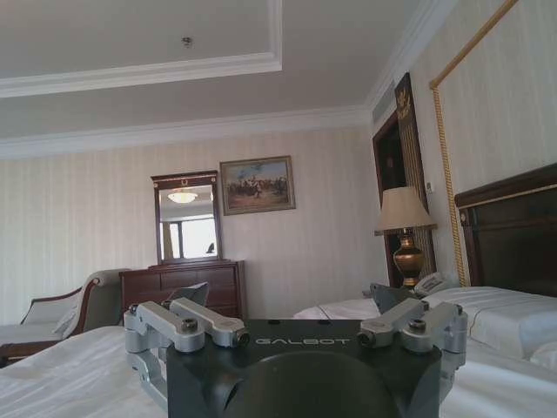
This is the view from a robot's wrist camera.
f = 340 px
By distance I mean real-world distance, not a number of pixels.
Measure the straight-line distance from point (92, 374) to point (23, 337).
About 259 centimeters

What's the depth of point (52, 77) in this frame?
About 277 centimeters

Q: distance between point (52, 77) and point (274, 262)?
About 258 centimeters

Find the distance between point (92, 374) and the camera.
About 102 centimeters

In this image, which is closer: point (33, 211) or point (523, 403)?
Point (523, 403)

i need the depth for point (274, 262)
About 358 centimeters

